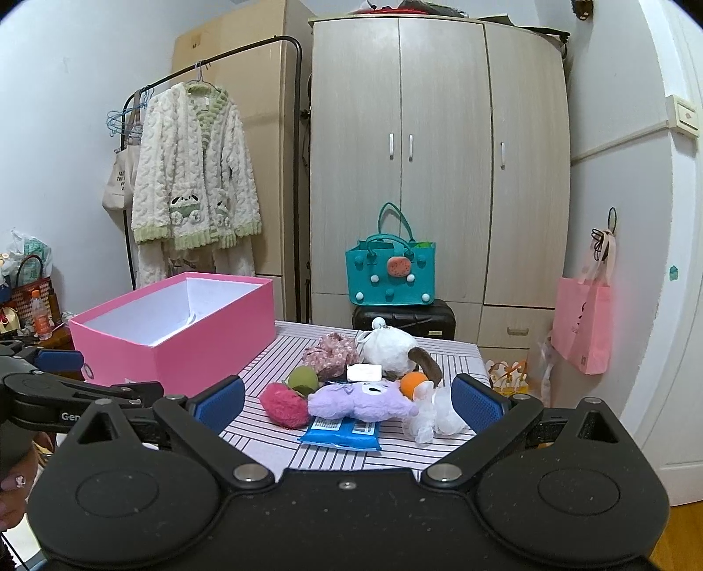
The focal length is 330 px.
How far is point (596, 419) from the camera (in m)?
0.068
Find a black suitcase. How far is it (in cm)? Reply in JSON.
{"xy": [433, 319], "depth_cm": 106.8}
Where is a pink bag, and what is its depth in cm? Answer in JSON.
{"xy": [582, 332], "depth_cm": 80.7}
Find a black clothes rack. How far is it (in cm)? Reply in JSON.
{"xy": [277, 38], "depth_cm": 89.9}
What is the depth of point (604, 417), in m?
0.065
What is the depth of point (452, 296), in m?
1.251
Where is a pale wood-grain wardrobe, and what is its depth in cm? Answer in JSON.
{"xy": [443, 117], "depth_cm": 104.0}
